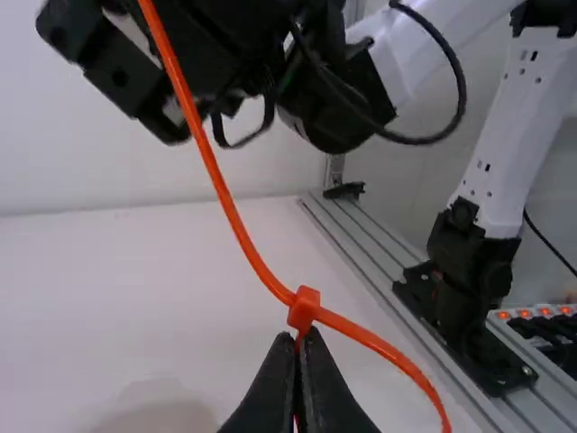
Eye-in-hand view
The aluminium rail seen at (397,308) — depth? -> roughly 51.7 cm
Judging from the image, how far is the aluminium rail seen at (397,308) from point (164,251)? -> roughly 42.2 cm
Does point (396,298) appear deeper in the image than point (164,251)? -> nope
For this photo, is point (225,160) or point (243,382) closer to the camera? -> point (243,382)
